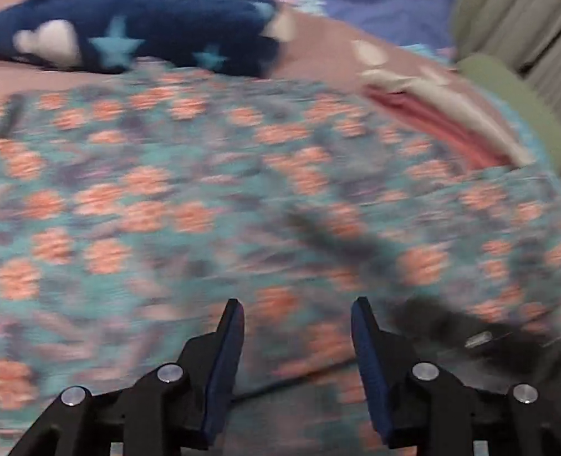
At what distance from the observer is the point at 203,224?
0.165m

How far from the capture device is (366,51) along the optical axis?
0.567 m

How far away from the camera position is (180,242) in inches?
6.10

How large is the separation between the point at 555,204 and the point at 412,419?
0.335 meters

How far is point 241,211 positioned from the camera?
0.180 m

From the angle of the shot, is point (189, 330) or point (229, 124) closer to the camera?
point (189, 330)

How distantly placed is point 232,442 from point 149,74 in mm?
246

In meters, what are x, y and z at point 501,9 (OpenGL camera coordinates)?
(0.939, 0.950, -1.009)

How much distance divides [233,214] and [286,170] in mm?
56

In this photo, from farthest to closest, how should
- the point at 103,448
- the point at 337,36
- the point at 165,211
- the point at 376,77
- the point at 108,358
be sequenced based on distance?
the point at 337,36, the point at 376,77, the point at 165,211, the point at 108,358, the point at 103,448

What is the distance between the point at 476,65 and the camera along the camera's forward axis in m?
1.007

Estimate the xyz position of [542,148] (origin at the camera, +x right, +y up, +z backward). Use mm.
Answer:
(781, 236, -773)

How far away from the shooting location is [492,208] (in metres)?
0.265

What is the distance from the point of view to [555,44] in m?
0.831

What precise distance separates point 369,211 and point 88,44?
305mm

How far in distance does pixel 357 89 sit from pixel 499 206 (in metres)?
0.285

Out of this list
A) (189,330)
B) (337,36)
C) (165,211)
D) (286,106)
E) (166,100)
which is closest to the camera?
(189,330)

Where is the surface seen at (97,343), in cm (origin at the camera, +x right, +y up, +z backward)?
(-7.1, -4.4, -11.2)

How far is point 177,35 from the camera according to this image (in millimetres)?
263

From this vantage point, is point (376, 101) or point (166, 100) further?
point (376, 101)

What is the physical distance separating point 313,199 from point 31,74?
0.287 m

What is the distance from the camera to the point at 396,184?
25.0cm

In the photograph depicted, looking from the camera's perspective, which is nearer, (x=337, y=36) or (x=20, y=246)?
(x=20, y=246)
